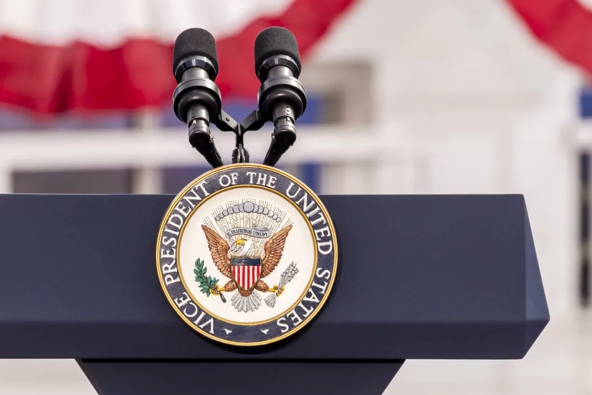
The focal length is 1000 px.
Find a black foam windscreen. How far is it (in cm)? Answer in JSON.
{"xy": [195, 47], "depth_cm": 122.3}
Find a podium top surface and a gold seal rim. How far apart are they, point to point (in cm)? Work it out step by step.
Podium top surface: at (130, 314), depth ≈ 117.1 cm
Gold seal rim: at (216, 193), depth ≈ 116.6 cm
Gap in the image plane ≈ 17.4 cm
Depth gap = 117.1 - 116.6 = 0.5 cm
Total distance = sqrt(gap in the image plane^2 + depth gap^2) = sqrt(17.4^2 + 0.5^2) = 17.4 cm
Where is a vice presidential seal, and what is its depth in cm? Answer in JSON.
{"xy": [246, 255], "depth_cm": 116.8}
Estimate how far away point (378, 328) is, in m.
1.173
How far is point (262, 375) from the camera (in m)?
1.209
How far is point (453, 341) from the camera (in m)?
1.183
